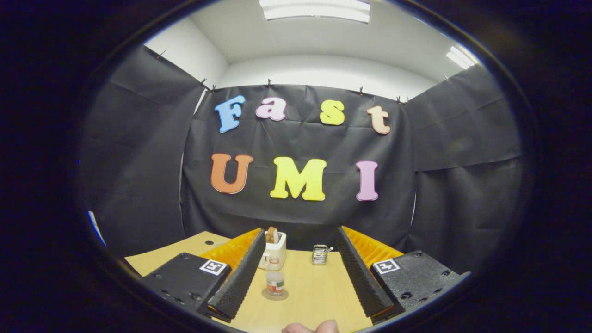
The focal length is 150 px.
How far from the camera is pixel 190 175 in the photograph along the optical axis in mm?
947

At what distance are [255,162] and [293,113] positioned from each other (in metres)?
0.514

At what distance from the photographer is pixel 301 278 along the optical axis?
0.487m

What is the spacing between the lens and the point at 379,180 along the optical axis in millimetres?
906

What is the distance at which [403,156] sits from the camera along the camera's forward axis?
0.928 metres

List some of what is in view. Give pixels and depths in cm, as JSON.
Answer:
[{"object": "bottle", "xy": [275, 282], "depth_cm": 37.4}]

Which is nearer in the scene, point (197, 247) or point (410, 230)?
point (197, 247)

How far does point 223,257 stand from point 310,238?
0.872 metres

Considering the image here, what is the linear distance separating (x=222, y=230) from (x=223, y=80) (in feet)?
5.961

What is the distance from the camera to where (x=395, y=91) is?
3.705ft

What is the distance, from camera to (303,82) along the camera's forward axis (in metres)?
1.189

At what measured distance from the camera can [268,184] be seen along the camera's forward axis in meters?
0.940

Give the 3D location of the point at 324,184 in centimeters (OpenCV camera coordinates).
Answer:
(14.5, 8.5, 92.5)

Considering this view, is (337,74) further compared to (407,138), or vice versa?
(337,74)

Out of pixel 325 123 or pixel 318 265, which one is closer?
pixel 318 265

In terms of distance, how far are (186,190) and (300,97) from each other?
1266 millimetres

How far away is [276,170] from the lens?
3.162ft

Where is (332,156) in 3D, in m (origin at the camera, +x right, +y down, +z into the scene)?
(0.209, -0.119, 0.976)
